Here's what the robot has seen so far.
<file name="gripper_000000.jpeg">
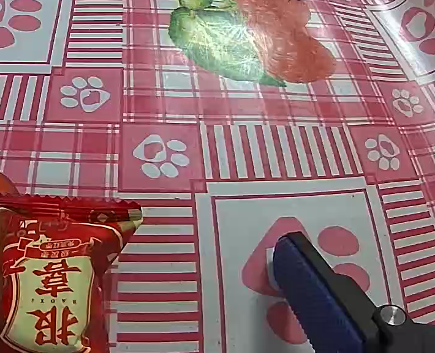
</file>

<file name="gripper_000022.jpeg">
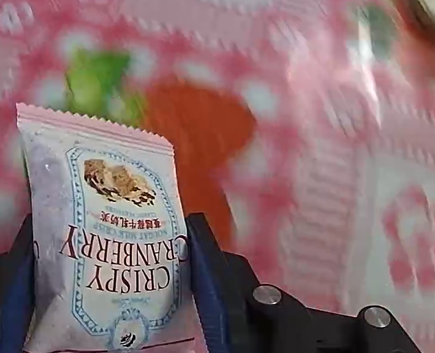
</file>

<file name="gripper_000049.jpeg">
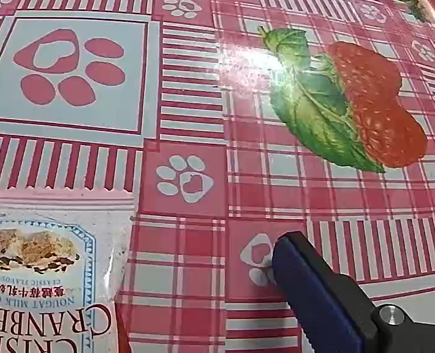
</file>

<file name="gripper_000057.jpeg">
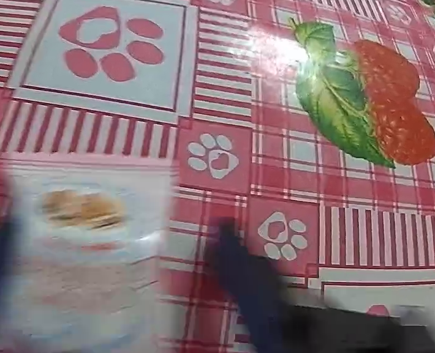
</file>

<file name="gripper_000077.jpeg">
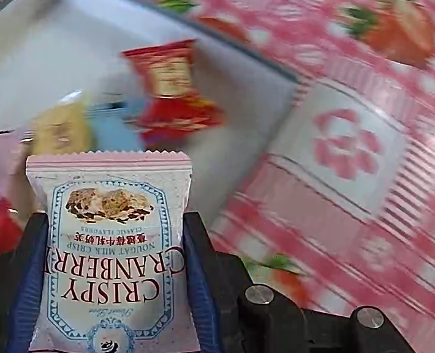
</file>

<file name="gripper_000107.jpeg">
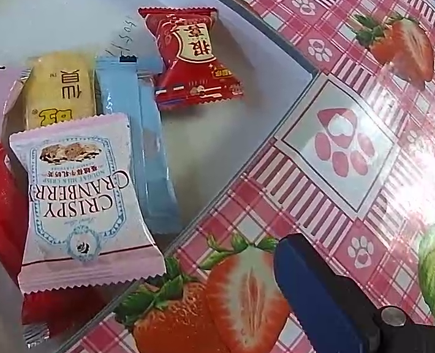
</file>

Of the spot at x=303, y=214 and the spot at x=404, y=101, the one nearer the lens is the spot at x=303, y=214.
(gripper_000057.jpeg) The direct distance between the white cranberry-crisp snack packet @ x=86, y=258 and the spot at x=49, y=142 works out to 5 centimeters.
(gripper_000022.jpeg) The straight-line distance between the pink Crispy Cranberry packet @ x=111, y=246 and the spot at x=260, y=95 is 9 centimeters.
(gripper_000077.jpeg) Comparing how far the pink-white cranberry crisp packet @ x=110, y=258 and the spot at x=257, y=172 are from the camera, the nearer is the pink-white cranberry crisp packet @ x=110, y=258.
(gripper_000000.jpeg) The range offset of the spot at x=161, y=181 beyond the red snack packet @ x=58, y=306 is 5 centimeters.
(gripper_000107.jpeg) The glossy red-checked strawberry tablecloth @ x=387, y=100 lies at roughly 25 centimeters from the camera.
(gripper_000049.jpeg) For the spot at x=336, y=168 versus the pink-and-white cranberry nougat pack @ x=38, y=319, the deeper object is the spot at x=336, y=168.
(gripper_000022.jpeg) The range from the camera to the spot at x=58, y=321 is 8 centimeters.
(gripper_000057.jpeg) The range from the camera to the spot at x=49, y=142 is 13 centimeters.
